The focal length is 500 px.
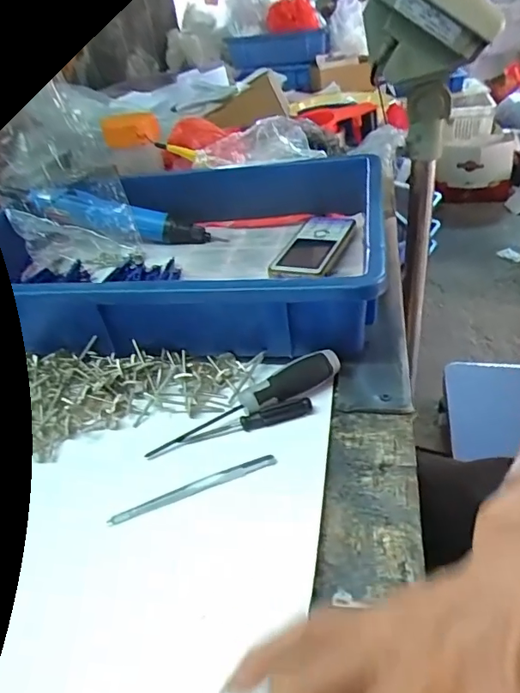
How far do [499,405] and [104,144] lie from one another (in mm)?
1091

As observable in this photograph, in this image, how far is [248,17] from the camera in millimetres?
2078

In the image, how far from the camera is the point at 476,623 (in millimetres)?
154

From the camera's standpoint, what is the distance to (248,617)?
1.238 feet

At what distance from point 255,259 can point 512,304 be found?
1.452m

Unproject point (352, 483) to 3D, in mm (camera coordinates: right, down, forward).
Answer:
(55, 82, 303)

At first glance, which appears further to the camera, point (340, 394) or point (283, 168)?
point (283, 168)

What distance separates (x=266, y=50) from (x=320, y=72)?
27.0 cm

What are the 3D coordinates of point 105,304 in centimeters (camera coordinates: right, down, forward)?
(-11.7, -3.2, 38.4)

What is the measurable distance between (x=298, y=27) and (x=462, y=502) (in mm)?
1976

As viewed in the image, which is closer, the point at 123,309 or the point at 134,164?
the point at 123,309

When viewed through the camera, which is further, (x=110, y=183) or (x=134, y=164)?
(x=134, y=164)

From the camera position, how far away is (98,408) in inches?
14.80

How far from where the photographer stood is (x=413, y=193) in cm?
86.3

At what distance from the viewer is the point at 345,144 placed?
2.694 ft

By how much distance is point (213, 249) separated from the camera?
59.1cm

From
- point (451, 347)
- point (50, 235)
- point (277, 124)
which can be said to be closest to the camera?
point (50, 235)

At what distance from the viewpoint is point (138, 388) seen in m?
0.391

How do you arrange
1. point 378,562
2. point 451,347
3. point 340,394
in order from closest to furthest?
point 378,562
point 340,394
point 451,347

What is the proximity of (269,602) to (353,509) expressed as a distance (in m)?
0.144

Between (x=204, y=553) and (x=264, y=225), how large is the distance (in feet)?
1.269

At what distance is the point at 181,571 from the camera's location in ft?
1.286

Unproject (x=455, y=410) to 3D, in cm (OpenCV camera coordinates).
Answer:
(49.9, 16.3, 129.1)
